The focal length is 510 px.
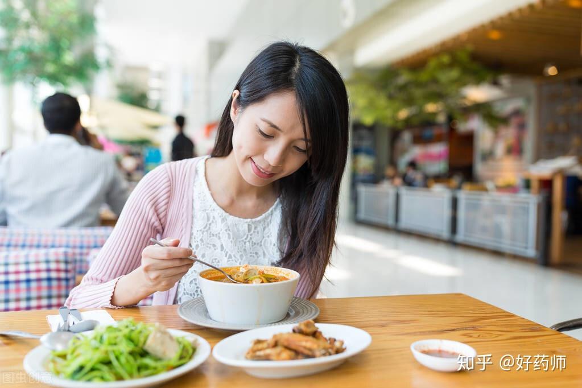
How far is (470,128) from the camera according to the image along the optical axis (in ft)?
46.3

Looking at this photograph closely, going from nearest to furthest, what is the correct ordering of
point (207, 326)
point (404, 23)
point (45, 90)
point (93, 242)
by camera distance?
point (207, 326)
point (93, 242)
point (45, 90)
point (404, 23)

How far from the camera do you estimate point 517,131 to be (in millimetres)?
12523

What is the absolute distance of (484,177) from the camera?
44.5ft

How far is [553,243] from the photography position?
6402 millimetres

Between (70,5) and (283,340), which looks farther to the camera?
(70,5)

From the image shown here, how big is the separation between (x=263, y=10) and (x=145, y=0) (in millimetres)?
4844

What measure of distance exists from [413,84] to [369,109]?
1022 mm

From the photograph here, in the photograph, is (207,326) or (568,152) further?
(568,152)

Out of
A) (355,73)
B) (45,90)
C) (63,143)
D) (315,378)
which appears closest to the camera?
(315,378)

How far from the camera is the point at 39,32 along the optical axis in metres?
6.93

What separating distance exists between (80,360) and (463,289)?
4.62m

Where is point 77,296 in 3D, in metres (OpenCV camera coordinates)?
(-0.52, 0.25, 1.26)

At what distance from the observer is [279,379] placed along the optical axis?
2.46 feet

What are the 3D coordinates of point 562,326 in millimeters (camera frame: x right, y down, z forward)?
(676, 330, 1281)

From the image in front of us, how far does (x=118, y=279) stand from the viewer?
3.88 ft

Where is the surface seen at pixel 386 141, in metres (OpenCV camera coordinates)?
(2.44, -1.34, 13.14)

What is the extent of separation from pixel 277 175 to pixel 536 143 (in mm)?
12175

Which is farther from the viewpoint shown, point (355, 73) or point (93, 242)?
point (355, 73)

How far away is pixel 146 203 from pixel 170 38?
23.4 m

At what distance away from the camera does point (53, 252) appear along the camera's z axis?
1.72 m

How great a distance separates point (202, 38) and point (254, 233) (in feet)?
74.9

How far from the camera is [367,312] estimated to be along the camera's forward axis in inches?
45.4
